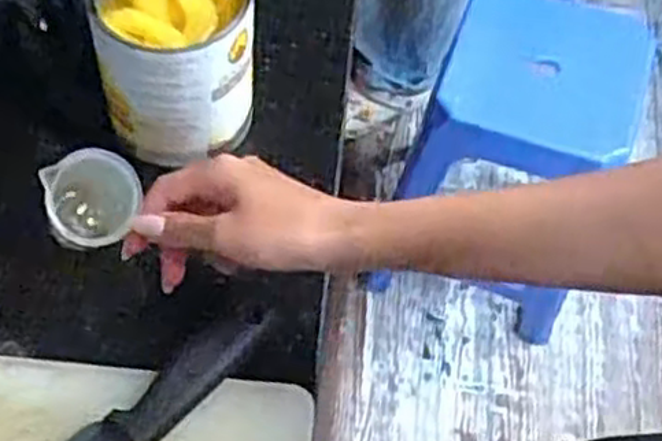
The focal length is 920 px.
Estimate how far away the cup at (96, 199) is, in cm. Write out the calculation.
Opposite edges: (42, 199), (143, 199)
Actual span ~ 5.8 cm
Apparent span = 143 - 42 = 101 px
Distance = focal length * actual span / apparent span = 920 * 5.8 / 101 = 52.8 cm
